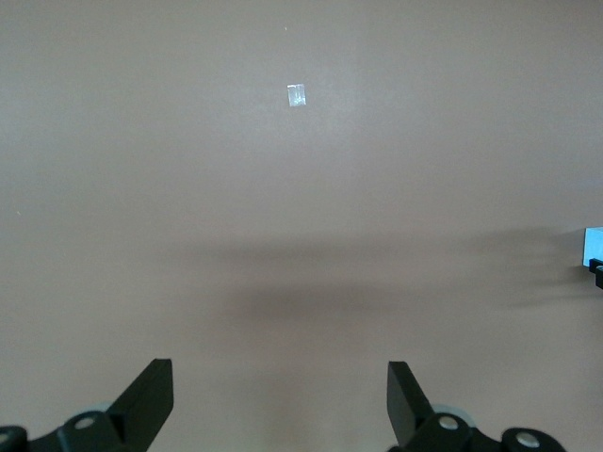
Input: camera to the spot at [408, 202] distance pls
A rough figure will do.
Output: ~56 centimetres.
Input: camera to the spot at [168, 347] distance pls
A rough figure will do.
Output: ~61 centimetres.
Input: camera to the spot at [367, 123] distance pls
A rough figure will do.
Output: ~54 centimetres.
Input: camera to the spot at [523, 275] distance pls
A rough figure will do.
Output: ~58 centimetres.
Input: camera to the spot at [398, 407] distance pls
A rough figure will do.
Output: ~13 centimetres.
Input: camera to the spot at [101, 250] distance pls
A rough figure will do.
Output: ~58 centimetres.
